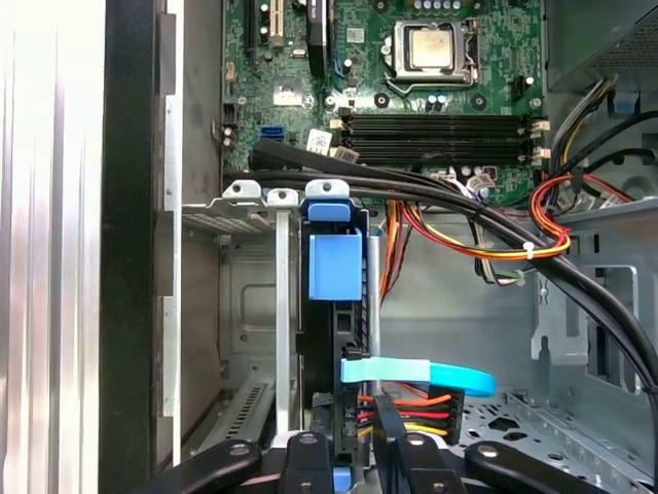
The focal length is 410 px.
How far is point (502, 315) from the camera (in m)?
0.320
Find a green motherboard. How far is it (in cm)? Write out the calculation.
Pixel: (270, 92)
Edge pixels: (222, 84), (542, 84)
Apparent span = 542 - 222 = 320 px
Actual span: about 24.5 cm
Depth = focal length * actual span / apparent span = 410 * 24.5 / 320 = 31.4 cm
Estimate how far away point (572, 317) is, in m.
0.261
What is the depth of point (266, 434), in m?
0.214
